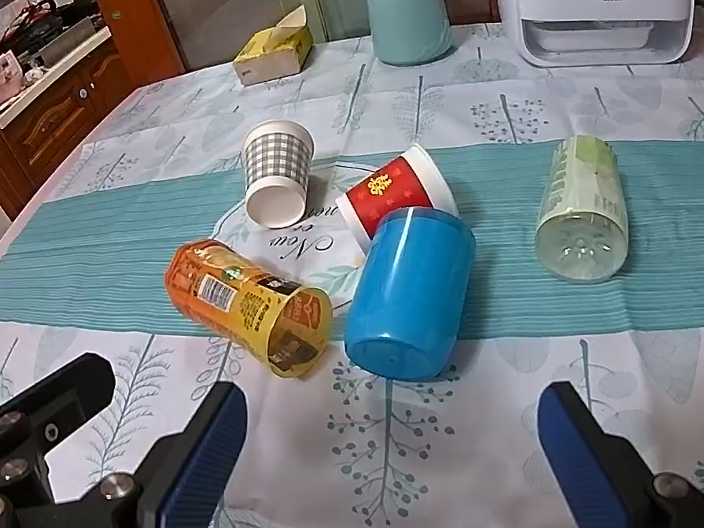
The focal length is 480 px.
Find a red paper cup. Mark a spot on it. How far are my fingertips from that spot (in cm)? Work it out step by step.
Where the fingertips would meet: at (395, 393), depth ≈ 12.9 cm
Red paper cup: at (396, 198), depth ≈ 34.5 cm
Forward = object depth - fingertip depth = 34.5 - 12.9 = 21.6 cm
Right of the fingertips ≈ 0.2 cm
Down from the fingertips ≈ -8.1 cm
Distance = √(forward² + right² + down²) = √(21.6² + 0.2² + (-8.1)²) = 23.1 cm
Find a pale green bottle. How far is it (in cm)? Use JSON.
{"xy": [581, 208], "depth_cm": 29.0}
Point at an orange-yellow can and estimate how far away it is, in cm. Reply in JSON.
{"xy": [249, 297], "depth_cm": 29.7}
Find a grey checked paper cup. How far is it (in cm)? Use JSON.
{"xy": [277, 173], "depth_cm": 40.2}
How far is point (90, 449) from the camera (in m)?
0.297
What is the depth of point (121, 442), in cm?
29.9
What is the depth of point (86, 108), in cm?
147.8
